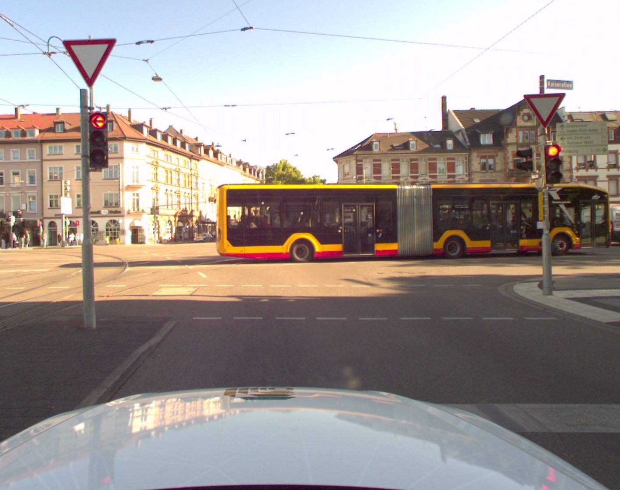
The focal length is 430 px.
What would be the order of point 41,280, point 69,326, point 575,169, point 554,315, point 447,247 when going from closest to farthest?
point 69,326, point 554,315, point 41,280, point 447,247, point 575,169

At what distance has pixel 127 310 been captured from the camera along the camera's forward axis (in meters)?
7.20

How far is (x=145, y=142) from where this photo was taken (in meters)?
56.3

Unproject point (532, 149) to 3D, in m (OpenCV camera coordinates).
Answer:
(4.59, -2.02, 9.61)

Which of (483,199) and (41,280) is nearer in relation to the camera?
(41,280)

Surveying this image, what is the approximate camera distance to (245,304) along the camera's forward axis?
8.15 meters

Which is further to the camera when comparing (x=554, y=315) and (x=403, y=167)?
(x=403, y=167)

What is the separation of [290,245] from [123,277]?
283 inches

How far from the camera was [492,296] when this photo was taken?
9659 millimetres

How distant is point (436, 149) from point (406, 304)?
5470cm

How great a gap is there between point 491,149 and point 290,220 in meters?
50.7

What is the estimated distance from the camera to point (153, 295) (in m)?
8.82

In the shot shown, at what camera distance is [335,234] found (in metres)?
20.4

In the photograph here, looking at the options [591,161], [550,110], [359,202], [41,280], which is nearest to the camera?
[550,110]

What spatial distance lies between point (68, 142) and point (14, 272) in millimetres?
47738

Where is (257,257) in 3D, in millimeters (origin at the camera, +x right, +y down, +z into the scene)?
(-2194, 512, 17052)

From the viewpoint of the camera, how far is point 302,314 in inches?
292

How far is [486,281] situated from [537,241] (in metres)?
9.60

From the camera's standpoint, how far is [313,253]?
17.6 meters

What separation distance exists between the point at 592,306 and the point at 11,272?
16.8 m

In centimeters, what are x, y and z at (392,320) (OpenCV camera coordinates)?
(127, 118, 712)

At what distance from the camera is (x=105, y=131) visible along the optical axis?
593 centimetres
